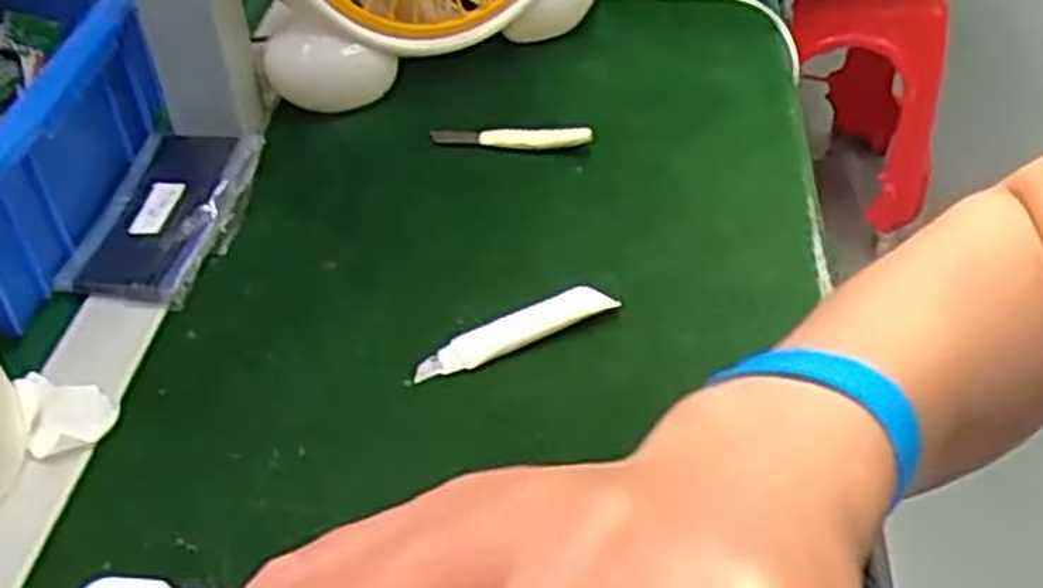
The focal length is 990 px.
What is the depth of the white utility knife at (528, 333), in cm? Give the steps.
Edge pixels: (412, 377), (607, 294)
True size parallel to the image plane ≈ 9.1 cm
Apparent size = √((607 − 412)² + (377 − 294)²) = 212 px
Distance = focal length × true size / apparent size = 990 × 9.1 / 212 = 42.5 cm
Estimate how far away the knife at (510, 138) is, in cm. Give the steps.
Edge pixels: (433, 141), (593, 138)
True size parallel to the image plane ≈ 8.7 cm
Apparent size = √((593 − 433)² + (141 − 138)²) = 160 px
Distance = focal length × true size / apparent size = 990 × 8.7 / 160 = 53.8 cm
